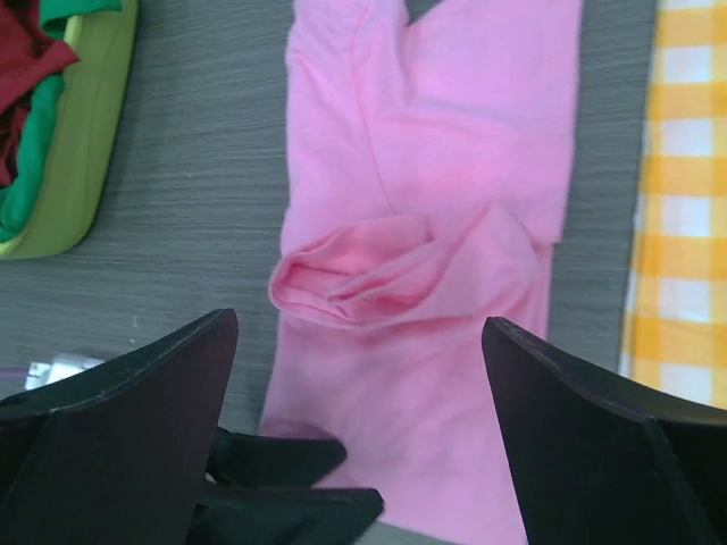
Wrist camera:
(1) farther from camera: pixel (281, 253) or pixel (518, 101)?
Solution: That's pixel (281, 253).
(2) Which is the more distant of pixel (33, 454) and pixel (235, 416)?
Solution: It's pixel (235, 416).
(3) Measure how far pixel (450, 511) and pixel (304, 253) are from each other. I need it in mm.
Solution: My estimate is 191 millimeters.
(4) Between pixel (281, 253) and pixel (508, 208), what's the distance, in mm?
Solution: I'd say 181 millimeters.
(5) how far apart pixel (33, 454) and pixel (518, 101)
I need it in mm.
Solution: ~324 millimeters
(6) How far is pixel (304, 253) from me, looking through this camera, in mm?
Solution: Roughly 311 millimeters from the viewpoint.
